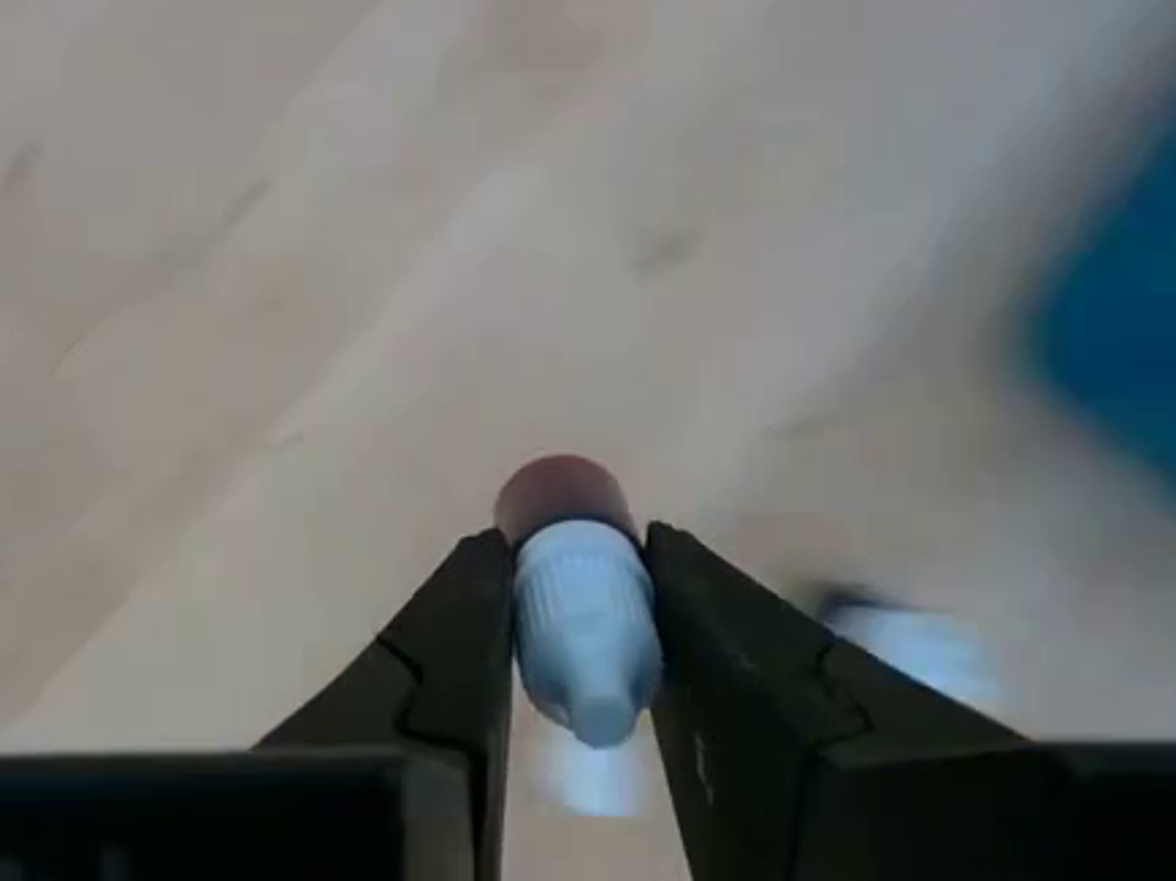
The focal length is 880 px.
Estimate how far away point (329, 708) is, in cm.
6.4
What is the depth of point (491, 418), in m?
0.20
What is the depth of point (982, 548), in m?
0.21
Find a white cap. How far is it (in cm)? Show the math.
Position in the image: (581, 584)
Edge pixels: (588, 521), (588, 744)
Size in the image = 744 − 521 = 223 px
Physical size ≈ 2.4 cm
Depth = focal length × physical size ÷ size in the image = 880 × 2.4 ÷ 223 = 9.5 cm
